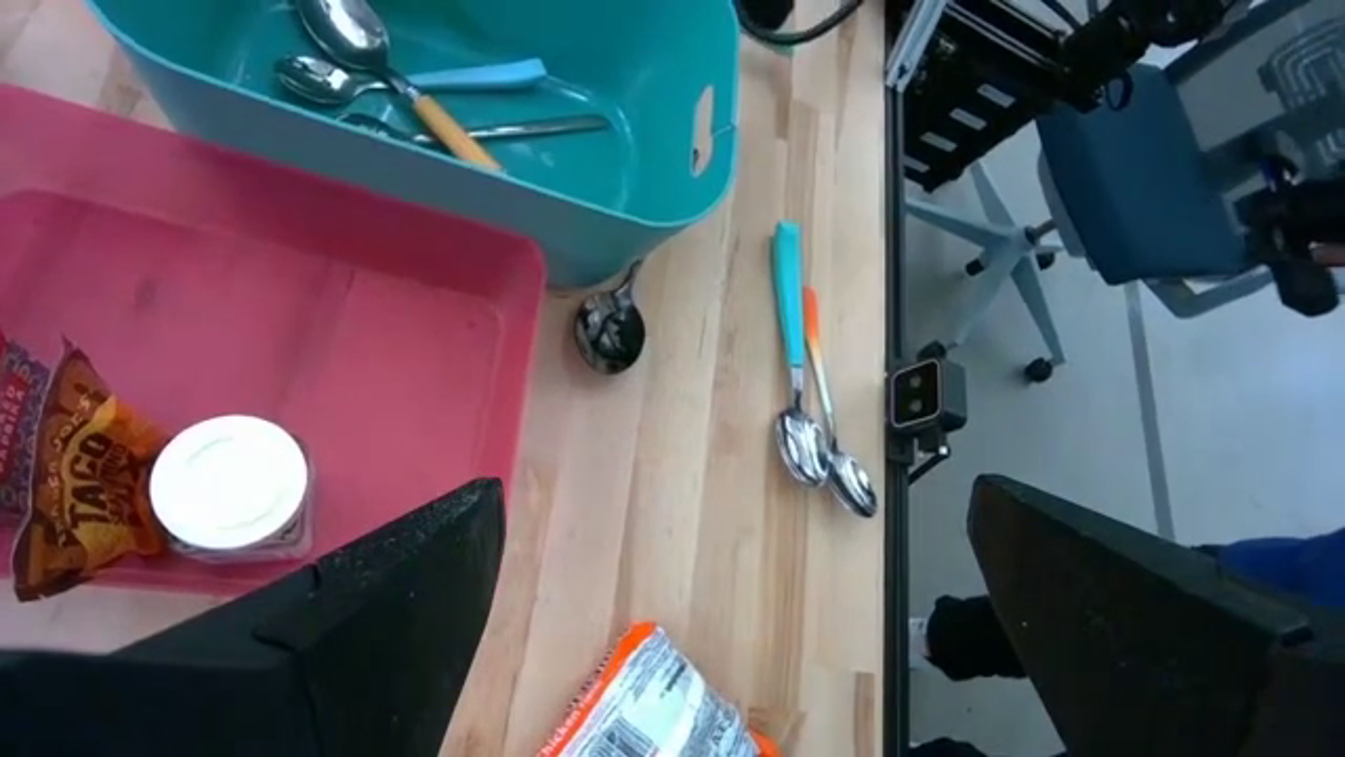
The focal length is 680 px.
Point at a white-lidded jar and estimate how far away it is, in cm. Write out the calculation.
Location: (232, 476)
Edge pixels: (231, 415), (231, 560)
Size in the image = 560 - 415 = 145 px
True size ≈ 4.7 cm
Distance from the camera = focal length · true size / size in the image = 680 · 4.7 / 145 = 22.0 cm
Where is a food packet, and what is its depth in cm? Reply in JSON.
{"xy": [646, 711], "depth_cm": 32.7}
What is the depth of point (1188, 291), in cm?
145.9
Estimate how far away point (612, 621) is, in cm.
37.1
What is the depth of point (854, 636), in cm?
43.1
